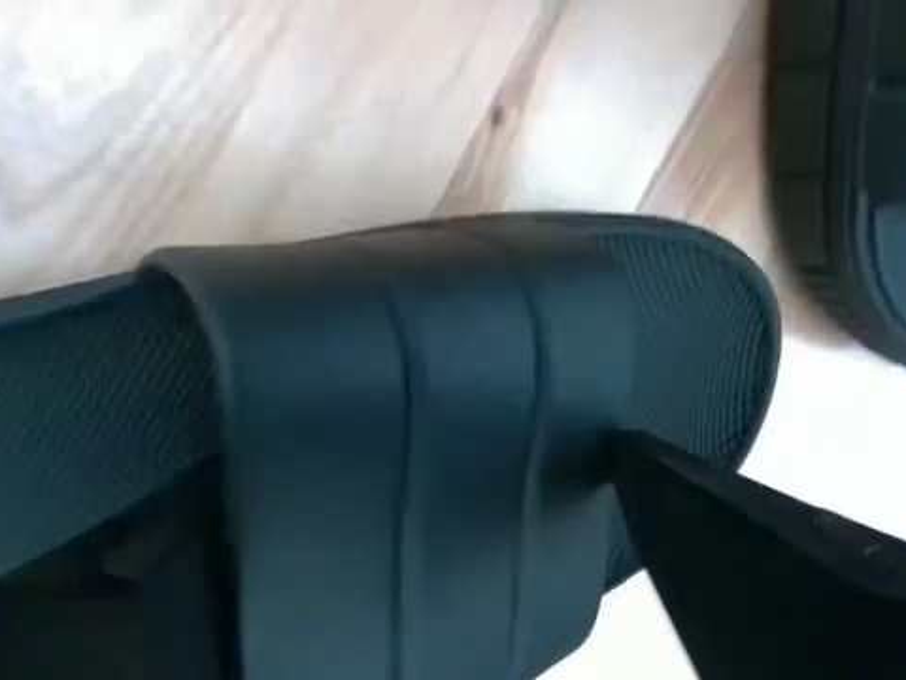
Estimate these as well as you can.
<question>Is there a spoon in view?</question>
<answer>No, there is no spoon in view.</answer>
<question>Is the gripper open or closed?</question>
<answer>Open, with its fingers apart</answer>
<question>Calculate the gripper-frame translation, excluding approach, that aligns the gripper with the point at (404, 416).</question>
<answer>0.8 cm left; 1.5 cm up.</answer>
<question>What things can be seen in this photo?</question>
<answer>A dark slide sandal, part of another dark sandal, black gripper fingers and a light wood-grain surface.</answer>
